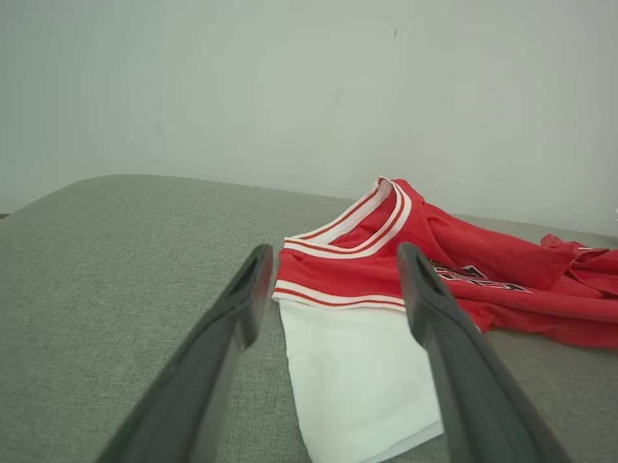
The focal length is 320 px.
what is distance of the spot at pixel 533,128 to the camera 53.9 cm
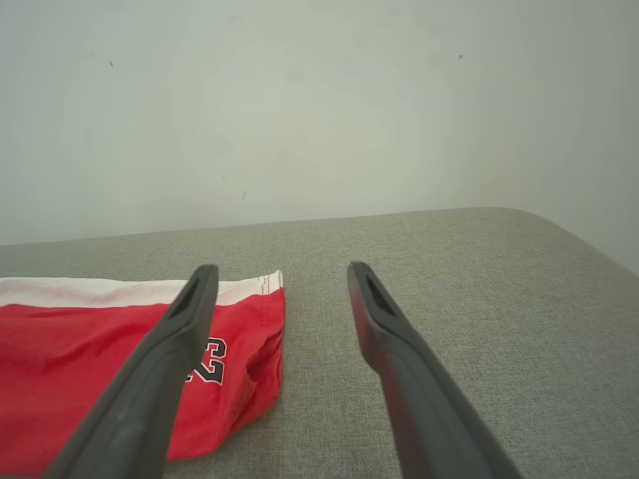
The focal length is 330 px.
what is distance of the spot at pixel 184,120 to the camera 52.6 cm
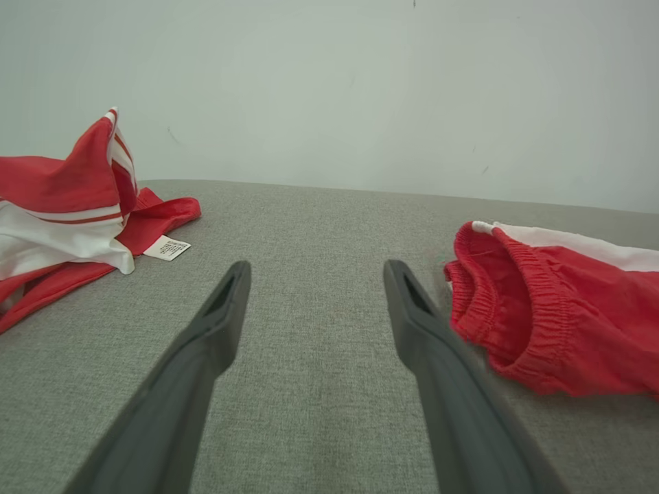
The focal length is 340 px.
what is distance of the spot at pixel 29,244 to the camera 21.8 cm
